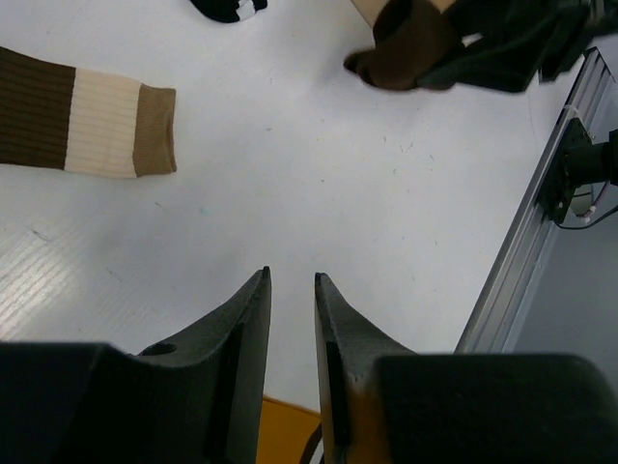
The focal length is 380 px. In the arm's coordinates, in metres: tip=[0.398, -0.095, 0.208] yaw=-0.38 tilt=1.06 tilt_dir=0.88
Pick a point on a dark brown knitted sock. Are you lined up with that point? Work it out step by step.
Dark brown knitted sock: pixel (412, 34)
Where the gripper would land if lowered straight down: (189, 274)
Offset right in the image ~ 0.103 m
Offset up in the image ~ 0.160 m
Image right, in the arm's axes = (cos(yaw), sin(yaw)) = (cos(-0.38), sin(-0.38)) = (0.929, -0.371)
Image up, in the arm's axes = (-sin(yaw), cos(yaw)) = (0.371, 0.929)
Move = offset right * image right + offset up * image up = 0.103 * (0.929, -0.371) + 0.160 * (0.371, 0.929) = (0.155, 0.110) m
Target = tip + move = (0.398, -0.095) + (0.155, 0.110) = (0.553, 0.015) m
Length of the move = sqrt(0.155**2 + 0.110**2) = 0.190 m
Lined up (within 0.02 m)? 0.190 >= 0.02, so no
